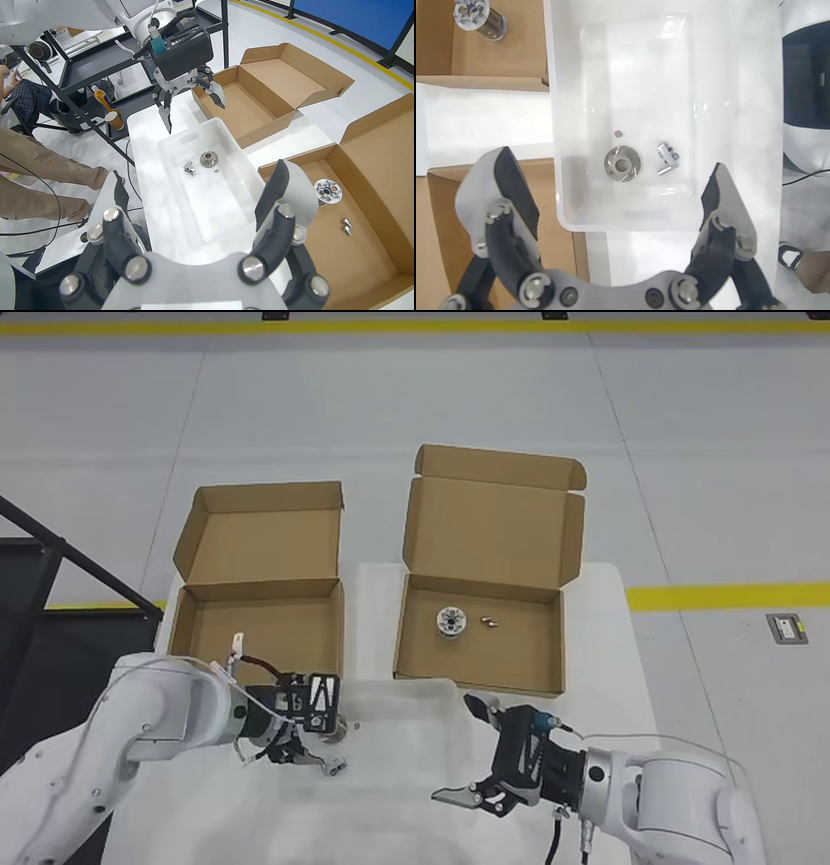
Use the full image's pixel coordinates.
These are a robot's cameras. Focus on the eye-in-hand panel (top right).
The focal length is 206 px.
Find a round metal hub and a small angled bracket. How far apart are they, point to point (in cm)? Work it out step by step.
Round metal hub: at (622, 164), depth: about 30.6 cm
Small angled bracket: at (668, 157), depth: about 30.4 cm
Offset in the image plane: about 6.8 cm
Depth offset = 30.6 - 30.4 = 0.2 cm
Total distance = sqrt(offset in the image plane^2 + depth offset^2) = sqrt(6.8^2 + 0.2^2) = 6.8 cm
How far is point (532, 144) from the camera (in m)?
0.33
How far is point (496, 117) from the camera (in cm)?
33.7
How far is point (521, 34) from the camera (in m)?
0.32
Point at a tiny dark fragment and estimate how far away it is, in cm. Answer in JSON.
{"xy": [618, 134], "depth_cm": 31.4}
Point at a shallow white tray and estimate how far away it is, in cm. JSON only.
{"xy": [551, 56], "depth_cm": 22.7}
